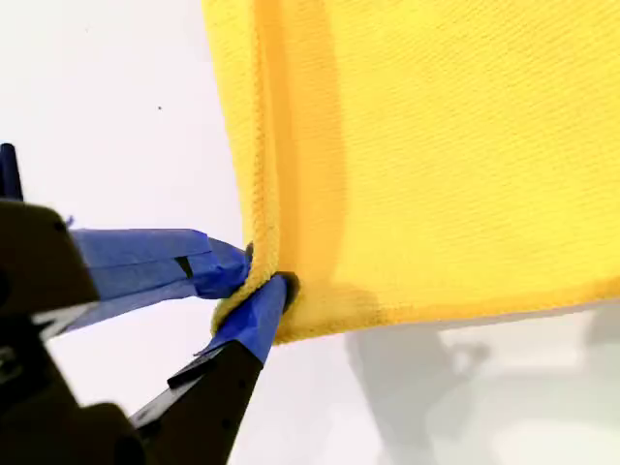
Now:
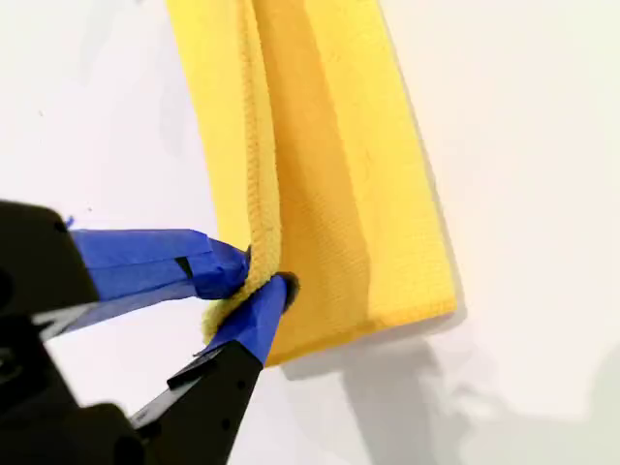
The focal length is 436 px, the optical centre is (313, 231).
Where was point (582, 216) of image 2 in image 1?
out of view
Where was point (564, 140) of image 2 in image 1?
out of view
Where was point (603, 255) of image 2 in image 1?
out of view
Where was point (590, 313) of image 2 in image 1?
out of view
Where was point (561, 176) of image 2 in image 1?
out of view
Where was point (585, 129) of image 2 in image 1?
out of view
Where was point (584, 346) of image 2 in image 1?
out of view
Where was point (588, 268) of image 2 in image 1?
out of view
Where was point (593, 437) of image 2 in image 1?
out of view
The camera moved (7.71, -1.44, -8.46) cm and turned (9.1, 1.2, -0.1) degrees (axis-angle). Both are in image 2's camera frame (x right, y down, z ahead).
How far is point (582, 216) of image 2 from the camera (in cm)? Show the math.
In image 1: out of view, so can't triangulate
Depth by eye: about 15.7 cm
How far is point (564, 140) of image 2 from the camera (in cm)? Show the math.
In image 1: out of view, so can't triangulate
Depth by eye: about 16.0 cm
